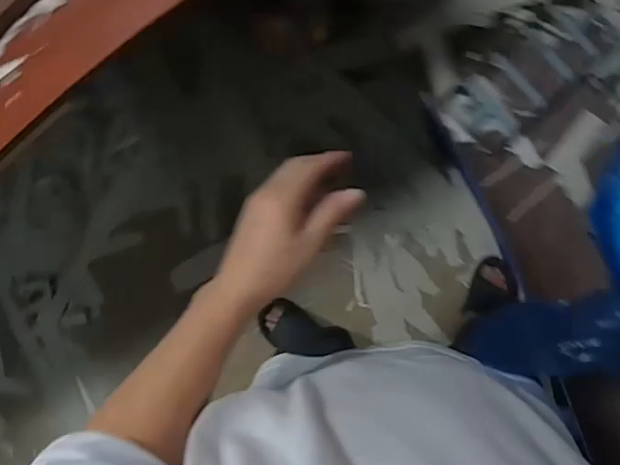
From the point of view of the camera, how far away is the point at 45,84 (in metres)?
0.465

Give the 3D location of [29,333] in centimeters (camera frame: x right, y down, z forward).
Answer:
(-89.1, 30.2, 160.7)

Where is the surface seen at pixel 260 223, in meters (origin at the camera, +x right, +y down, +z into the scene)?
(-0.038, -0.007, 0.434)

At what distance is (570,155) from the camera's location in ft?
2.443

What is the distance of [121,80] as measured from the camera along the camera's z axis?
1.415 meters

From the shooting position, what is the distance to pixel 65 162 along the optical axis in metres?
1.479

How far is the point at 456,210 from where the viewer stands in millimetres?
1295

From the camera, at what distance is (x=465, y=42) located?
2.536 ft

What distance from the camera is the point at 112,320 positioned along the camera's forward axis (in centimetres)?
155.9

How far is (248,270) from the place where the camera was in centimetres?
42.6

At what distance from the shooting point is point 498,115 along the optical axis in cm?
76.5
